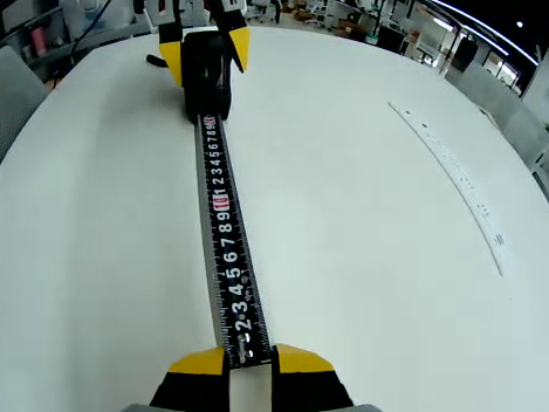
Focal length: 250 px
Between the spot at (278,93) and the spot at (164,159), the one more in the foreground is the spot at (164,159).
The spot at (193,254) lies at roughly 15.0 cm from the camera.
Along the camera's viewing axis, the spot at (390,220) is 19.4 cm out.
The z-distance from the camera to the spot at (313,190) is 19.8 cm.
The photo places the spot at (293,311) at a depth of 13.8 cm.
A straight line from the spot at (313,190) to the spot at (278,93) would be 16.4 cm long.
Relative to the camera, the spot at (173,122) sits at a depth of 22.9 cm.
